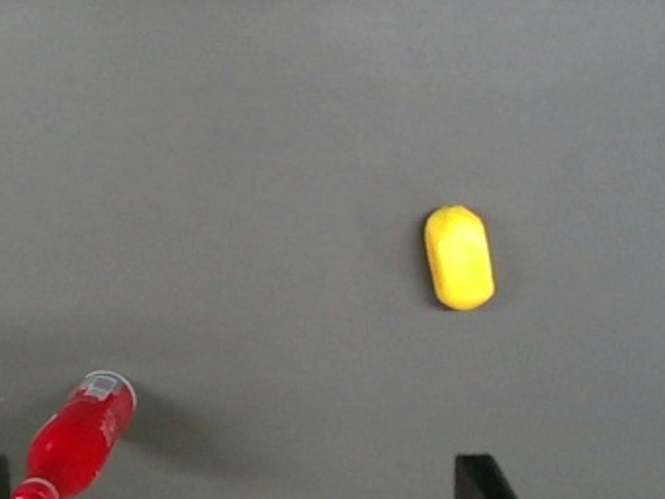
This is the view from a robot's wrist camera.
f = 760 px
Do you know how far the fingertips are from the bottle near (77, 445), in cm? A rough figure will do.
approximately 39 cm
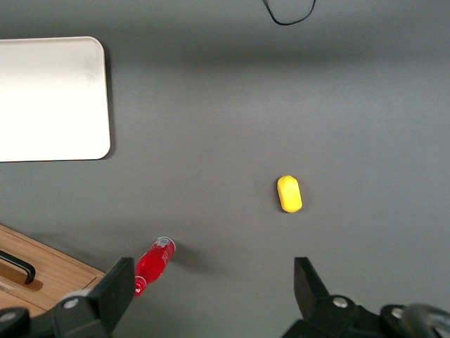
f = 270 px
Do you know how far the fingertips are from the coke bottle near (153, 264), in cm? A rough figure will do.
approximately 40 cm
